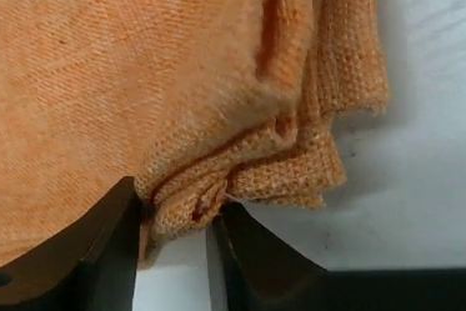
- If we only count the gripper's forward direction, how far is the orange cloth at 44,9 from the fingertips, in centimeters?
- The fingertips would draw even with the orange cloth at 44,9 after a forward move of 6.9 cm.
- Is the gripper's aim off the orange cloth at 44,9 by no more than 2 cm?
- no
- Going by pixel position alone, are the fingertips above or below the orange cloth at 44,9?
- In the picture, the fingertips are below the orange cloth at 44,9.
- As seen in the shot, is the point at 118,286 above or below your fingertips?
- In the shot, the point at 118,286 is below the fingertips.
